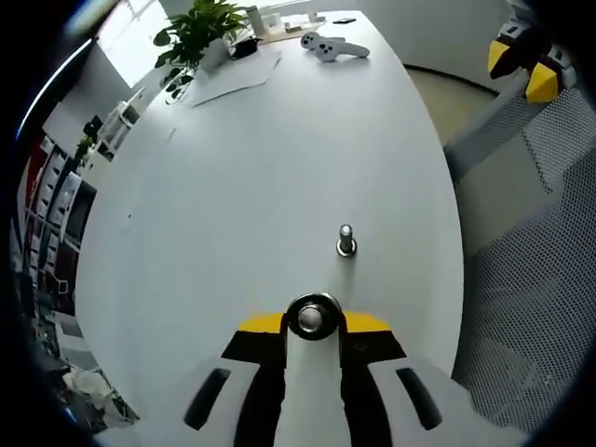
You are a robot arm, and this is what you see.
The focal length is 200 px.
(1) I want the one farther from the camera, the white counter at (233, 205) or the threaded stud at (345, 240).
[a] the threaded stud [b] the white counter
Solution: b
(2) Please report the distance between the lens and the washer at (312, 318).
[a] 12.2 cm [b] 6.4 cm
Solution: a
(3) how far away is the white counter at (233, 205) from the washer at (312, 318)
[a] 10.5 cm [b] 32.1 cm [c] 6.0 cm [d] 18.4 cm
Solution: d
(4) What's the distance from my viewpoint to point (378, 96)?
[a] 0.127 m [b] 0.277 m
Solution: b
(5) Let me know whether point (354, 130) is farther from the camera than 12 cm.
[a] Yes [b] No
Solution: a
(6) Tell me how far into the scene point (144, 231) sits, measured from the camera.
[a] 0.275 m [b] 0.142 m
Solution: a
